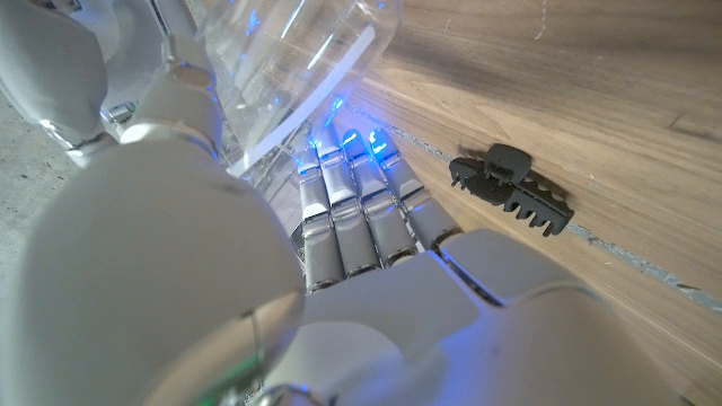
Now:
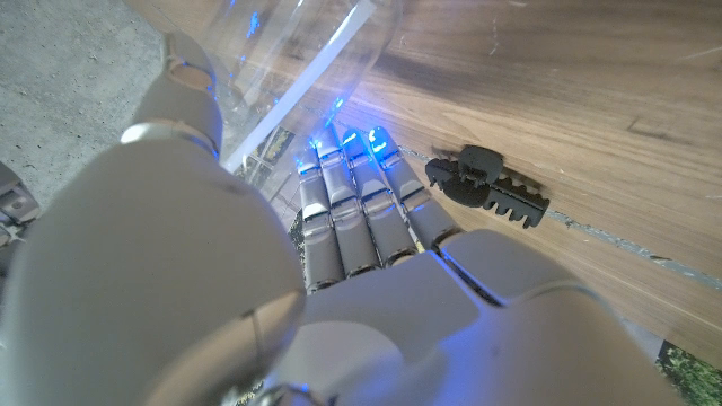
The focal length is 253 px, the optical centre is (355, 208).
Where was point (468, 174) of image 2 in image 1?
[494, 171]
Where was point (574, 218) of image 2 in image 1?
[599, 234]
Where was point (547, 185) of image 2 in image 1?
[574, 193]
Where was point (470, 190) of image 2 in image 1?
[494, 187]
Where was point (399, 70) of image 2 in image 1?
[440, 57]
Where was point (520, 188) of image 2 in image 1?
[545, 193]
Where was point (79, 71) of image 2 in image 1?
hidden
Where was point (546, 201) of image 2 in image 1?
[571, 211]
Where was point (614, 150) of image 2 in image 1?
[651, 152]
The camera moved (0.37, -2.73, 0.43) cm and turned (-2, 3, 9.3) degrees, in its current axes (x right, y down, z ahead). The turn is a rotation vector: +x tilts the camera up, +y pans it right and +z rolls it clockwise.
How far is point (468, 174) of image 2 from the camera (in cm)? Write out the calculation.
Match in image 1: (494, 171)
Lens distortion: small
Corrected for the turn = (494, 171) rotated by (2, -3, -9.3) degrees = (470, 142)
Parallax in y = 142 − 174 = -32 px
Pixels from centre = 142 − 208 = -66 px
Depth = (focal length × move down − pixels from centre × move ahead) / parallax = (253 × (-2.73) − (-66) × 0.43) / (-32) = (-690.69 − (-28.38)) / (-32) = -662.31 / (-32) = 20.7 cm
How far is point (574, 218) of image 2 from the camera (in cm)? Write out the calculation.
Match in image 1: (599, 234)
Lens distortion: small
Corrected for the turn = (599, 234) rotated by (2, -3, -9.3) degrees = (575, 187)
Parallax in y = 187 − 218 = -31 px
Pixels from centre = 187 − 208 = -21 px
Depth = (focal length × move down − pixels from centre × move ahead) / parallax = (253 × (-2.73) − (-21) × 0.43) / (-31) = (-690.69 − (-9.03)) / (-31) = -681.66 / (-31) = 22.0 cm
